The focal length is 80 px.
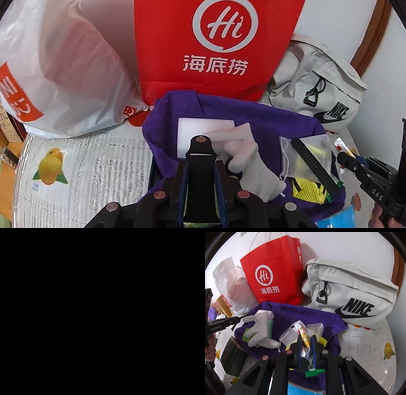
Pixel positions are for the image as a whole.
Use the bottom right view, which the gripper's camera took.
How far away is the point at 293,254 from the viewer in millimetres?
180

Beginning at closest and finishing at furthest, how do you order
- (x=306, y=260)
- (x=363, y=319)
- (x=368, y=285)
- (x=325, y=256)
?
1. (x=368, y=285)
2. (x=363, y=319)
3. (x=325, y=256)
4. (x=306, y=260)

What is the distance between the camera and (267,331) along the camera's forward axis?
0.198 m

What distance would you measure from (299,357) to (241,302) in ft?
1.276

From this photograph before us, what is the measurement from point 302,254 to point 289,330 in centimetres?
30.1

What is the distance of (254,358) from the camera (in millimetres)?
176

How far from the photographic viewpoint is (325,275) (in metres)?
0.175

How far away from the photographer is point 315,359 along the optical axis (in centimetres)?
6.7

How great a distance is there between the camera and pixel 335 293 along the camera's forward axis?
0.185 meters

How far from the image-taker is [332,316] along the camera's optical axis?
22.2cm

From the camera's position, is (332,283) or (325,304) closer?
(332,283)

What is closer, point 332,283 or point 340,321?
point 332,283

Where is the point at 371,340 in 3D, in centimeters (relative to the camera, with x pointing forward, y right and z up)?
(17.9, 21.2, -7.8)

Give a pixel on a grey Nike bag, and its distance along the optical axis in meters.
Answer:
[349,294], 0.169 meters

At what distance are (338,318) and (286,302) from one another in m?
0.200

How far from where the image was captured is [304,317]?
26.0 centimetres

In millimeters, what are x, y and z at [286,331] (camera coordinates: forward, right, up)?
(208, -58, -41)

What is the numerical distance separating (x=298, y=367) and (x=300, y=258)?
1.043 feet
